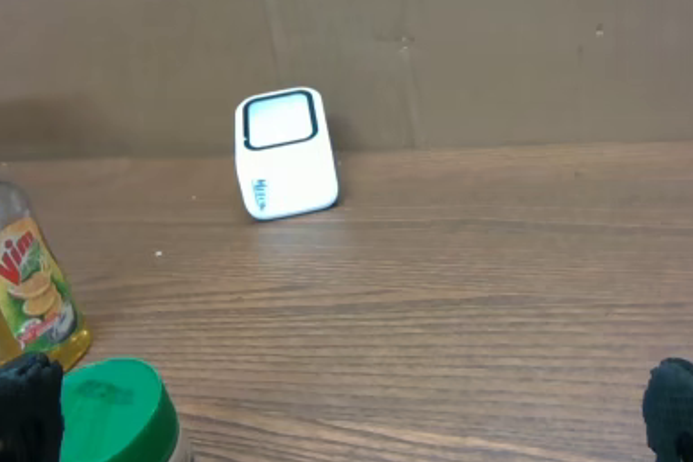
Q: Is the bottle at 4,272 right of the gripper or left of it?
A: Left.
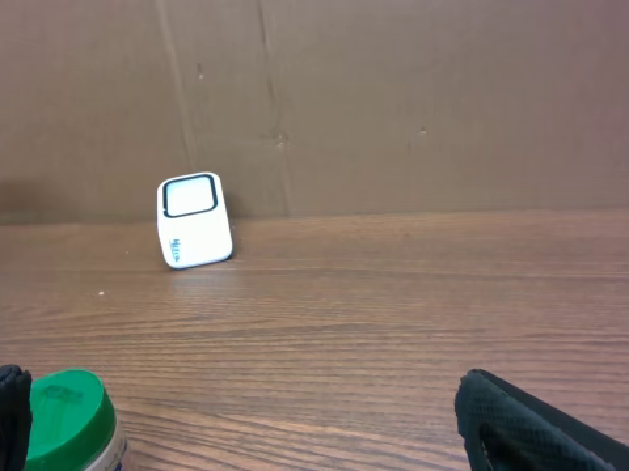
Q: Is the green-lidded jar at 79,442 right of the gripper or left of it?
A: Left.
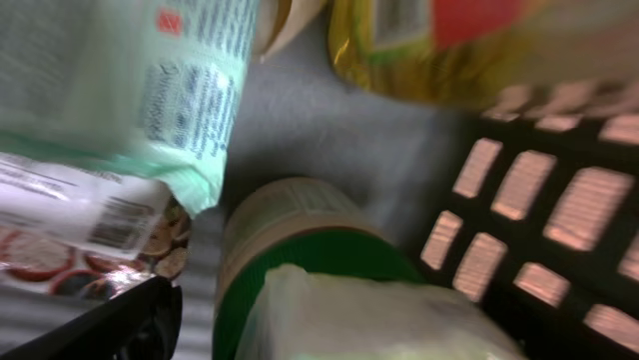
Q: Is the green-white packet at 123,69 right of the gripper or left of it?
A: Left.
